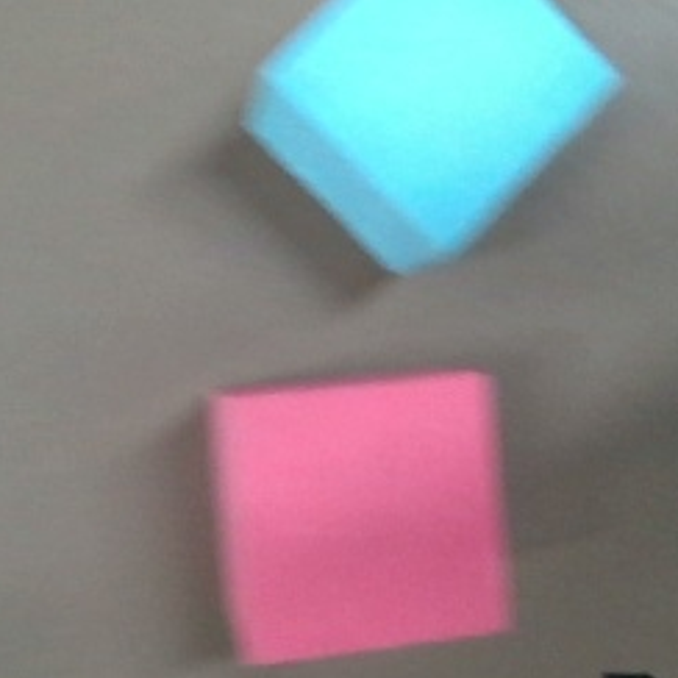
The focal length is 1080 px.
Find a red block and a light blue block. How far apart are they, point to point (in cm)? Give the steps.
Red block: at (368, 515), depth: about 23.7 cm
Light blue block: at (434, 81), depth: about 24.5 cm
Offset across the image: about 9.8 cm
Depth offset = 24.5 - 23.7 = 0.8 cm
Straight-line distance = sqrt(offset across the image^2 + depth offset^2) = sqrt(9.8^2 + 0.8^2) = 9.8 cm
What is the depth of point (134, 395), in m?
0.289
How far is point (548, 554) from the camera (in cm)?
30.6
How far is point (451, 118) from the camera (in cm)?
24.6
